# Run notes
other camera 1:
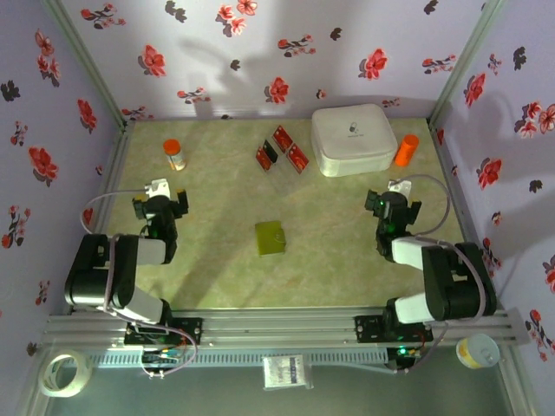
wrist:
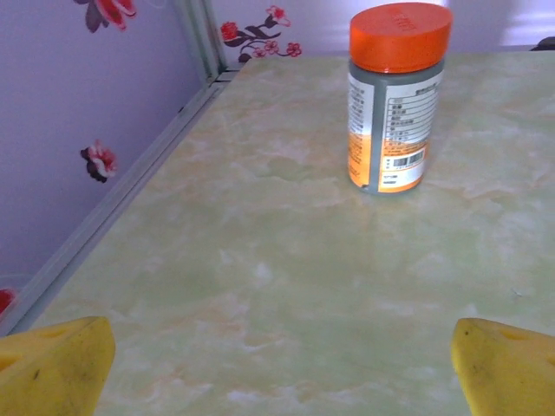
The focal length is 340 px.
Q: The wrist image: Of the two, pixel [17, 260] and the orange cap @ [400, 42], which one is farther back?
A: pixel [17, 260]
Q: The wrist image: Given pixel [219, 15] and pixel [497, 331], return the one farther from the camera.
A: pixel [219, 15]
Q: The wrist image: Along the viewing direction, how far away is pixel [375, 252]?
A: 20.8 cm
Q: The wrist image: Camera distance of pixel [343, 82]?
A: 36.2 cm
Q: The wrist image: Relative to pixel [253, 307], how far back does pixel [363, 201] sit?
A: 4.3 cm
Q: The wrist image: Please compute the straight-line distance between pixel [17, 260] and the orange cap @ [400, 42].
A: 32.5 cm
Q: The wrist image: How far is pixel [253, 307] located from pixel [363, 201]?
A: 10.5 cm
